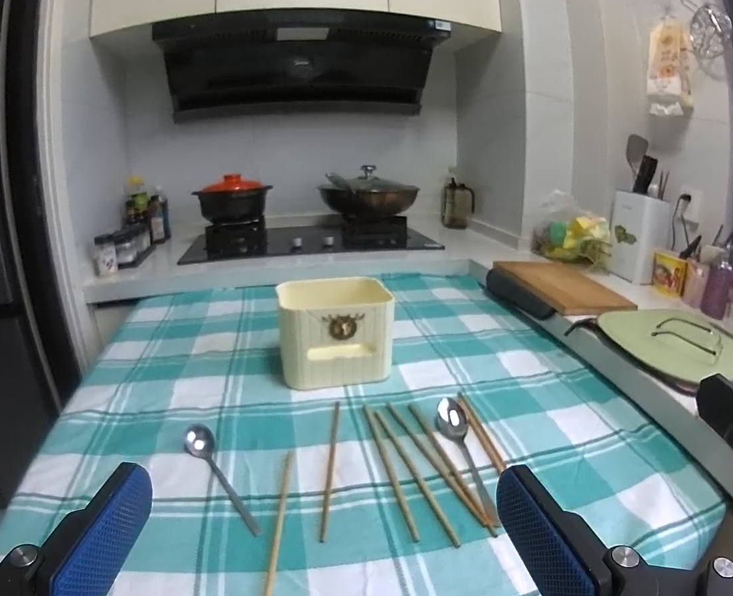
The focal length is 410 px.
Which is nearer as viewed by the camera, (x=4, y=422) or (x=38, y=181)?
(x=38, y=181)

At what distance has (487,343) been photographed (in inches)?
28.06

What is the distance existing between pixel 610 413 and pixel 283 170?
129.1cm

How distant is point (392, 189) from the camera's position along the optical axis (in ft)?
3.822

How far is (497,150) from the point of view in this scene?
4.146 ft

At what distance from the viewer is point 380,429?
0.485m

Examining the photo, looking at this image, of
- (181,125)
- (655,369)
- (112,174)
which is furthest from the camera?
(181,125)

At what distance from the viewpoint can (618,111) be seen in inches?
37.32

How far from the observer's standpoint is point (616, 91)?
0.926 meters

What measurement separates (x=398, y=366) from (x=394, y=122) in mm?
1134

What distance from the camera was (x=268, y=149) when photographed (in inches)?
54.94

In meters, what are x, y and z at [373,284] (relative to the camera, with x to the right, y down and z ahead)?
(0.011, -0.021, 0.647)

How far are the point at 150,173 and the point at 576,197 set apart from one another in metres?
1.437

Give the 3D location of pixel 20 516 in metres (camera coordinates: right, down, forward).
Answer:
(-0.366, 0.222, 0.276)

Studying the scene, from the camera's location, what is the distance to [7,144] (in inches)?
24.96

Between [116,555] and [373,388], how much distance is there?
1.670ft

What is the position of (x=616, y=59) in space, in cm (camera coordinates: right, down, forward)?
(73.6, -71.0, 89.0)

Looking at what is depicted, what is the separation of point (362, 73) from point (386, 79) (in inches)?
3.39

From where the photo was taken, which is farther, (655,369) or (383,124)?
(383,124)

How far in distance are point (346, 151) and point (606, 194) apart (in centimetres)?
90.3

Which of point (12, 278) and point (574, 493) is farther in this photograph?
point (12, 278)

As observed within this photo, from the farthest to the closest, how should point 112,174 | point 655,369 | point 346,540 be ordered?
1. point 112,174
2. point 655,369
3. point 346,540

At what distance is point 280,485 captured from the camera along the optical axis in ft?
1.268
